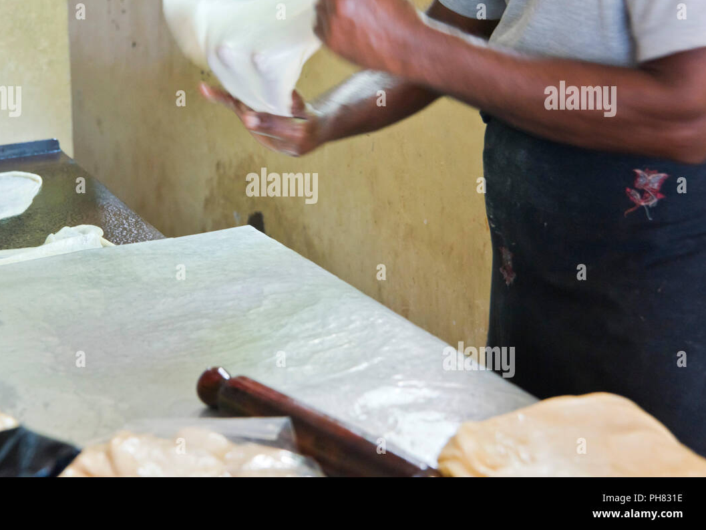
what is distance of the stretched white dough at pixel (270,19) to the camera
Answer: Around 152.3 cm.
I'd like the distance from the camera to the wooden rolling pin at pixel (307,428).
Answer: Around 123.6 cm.
